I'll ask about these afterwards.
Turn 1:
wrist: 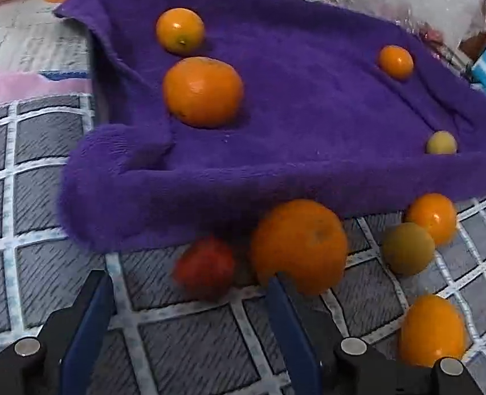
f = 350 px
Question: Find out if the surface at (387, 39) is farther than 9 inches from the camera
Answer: yep

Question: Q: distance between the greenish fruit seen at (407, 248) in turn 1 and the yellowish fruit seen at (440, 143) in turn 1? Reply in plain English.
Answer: They're about 4.4 inches apart.

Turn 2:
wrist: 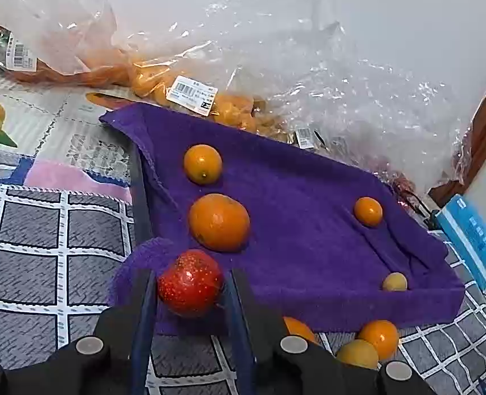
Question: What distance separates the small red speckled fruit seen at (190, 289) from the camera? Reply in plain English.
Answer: 4.5 inches, roughly.

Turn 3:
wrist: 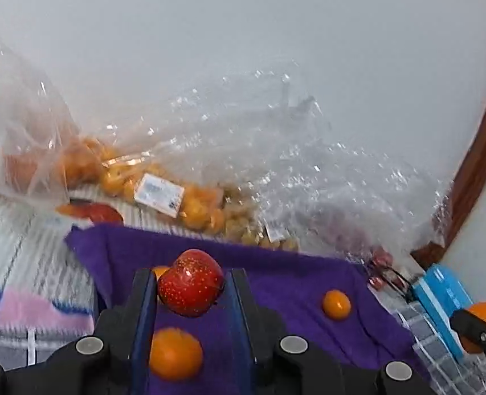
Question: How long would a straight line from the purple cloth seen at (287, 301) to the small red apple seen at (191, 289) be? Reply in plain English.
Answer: Around 11.5 inches, point to point.

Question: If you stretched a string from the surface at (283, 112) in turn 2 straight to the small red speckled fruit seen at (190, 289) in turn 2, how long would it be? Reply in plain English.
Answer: Roughly 14.8 inches.

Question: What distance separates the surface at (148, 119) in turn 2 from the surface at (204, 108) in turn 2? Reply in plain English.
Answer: I'd say 4.9 inches.

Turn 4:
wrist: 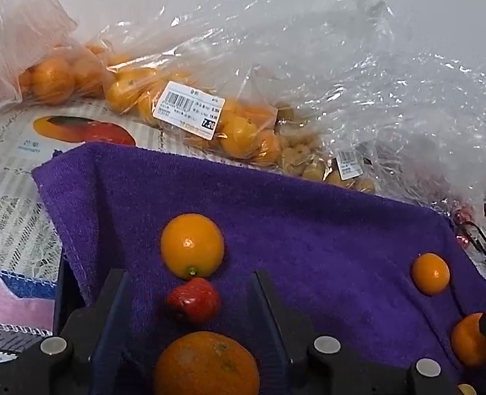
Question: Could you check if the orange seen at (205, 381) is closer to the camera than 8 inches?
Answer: yep

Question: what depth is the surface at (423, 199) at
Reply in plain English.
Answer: I'd estimate 14.4 inches.

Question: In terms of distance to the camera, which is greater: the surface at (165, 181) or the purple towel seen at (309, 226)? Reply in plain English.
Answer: Looks like the purple towel seen at (309, 226).

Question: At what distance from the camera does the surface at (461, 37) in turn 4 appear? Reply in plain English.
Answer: Estimated at 15.7 inches.

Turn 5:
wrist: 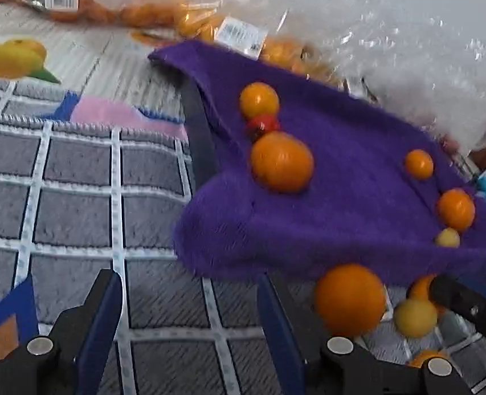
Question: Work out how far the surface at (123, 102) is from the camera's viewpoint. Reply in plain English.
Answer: About 9.3 inches.

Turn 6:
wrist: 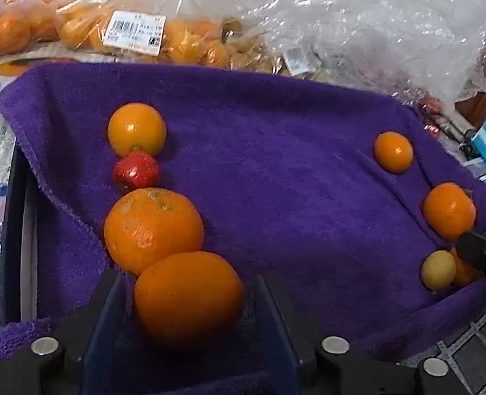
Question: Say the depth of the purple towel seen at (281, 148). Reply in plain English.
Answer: Maybe 10.0 inches.

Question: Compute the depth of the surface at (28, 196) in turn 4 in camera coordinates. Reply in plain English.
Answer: That's 7.2 inches.

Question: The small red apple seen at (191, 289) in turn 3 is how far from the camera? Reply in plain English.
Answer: 4.5 inches or so.

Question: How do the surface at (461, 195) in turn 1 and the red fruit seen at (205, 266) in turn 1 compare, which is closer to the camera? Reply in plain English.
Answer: Going with the red fruit seen at (205, 266) in turn 1.

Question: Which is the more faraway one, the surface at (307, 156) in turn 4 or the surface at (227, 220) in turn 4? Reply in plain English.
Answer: It's the surface at (307, 156) in turn 4.

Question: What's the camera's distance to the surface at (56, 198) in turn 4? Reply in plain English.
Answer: 5.8 inches.

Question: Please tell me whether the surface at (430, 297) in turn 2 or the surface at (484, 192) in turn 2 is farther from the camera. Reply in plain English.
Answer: I think the surface at (484, 192) in turn 2.

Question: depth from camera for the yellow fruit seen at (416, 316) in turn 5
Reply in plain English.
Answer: That's 7.5 inches.

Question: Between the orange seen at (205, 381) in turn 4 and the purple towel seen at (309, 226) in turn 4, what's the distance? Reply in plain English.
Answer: I get 6.6 inches.

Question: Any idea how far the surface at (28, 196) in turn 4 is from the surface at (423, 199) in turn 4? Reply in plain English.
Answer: Looks like 15.0 inches.

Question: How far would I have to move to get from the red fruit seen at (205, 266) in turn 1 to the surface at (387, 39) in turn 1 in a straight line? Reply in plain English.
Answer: I get 13.3 inches.

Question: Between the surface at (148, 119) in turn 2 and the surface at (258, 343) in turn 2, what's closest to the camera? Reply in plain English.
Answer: Going with the surface at (258, 343) in turn 2.

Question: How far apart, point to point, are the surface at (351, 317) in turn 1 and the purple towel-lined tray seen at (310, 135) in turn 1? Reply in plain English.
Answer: Approximately 4.4 inches.

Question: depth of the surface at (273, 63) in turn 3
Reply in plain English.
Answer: 19.2 inches.

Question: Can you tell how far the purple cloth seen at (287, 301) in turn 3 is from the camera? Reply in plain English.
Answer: It's roughly 15.2 inches from the lens.

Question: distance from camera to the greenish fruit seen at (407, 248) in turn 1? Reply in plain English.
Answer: Approximately 6.2 inches.

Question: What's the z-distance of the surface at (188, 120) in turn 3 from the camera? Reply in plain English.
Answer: It's roughly 16.8 inches from the lens.

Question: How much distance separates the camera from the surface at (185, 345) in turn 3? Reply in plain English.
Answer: 9.2 inches.

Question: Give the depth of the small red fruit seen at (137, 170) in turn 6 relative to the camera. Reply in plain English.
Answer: Maybe 6.5 inches.

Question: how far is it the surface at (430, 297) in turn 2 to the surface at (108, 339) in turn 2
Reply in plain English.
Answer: Roughly 11.3 inches.

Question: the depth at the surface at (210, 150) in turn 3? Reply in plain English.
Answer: 17.8 inches.

